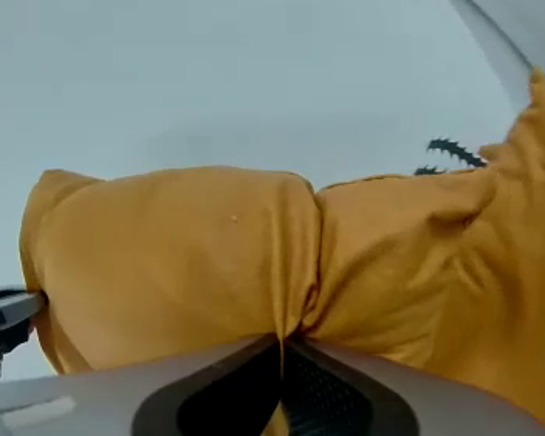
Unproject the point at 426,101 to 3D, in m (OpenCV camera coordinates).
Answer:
(0.312, -0.243, 0.397)

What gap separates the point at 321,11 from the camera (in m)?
0.366

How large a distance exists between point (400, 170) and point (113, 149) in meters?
0.564

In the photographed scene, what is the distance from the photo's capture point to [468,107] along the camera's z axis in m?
0.398

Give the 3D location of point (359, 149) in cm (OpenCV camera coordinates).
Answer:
(16.4, -13.1, 41.6)

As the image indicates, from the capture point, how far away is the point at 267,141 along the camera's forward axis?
41.3 centimetres

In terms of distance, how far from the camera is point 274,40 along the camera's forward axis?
377 millimetres

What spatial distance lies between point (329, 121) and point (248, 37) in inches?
8.60

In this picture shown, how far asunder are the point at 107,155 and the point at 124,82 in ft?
0.477

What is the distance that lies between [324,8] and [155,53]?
33.5cm

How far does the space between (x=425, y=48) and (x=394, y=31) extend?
0.253ft

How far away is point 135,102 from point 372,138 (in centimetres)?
45.6

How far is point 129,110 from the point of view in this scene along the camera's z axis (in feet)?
1.290

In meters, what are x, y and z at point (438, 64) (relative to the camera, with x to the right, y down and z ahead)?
(0.350, -0.335, 0.382)

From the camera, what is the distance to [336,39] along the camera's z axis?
37.7cm

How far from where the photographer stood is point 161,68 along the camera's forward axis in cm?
38.1

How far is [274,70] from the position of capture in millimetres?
388

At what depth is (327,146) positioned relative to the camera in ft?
1.362
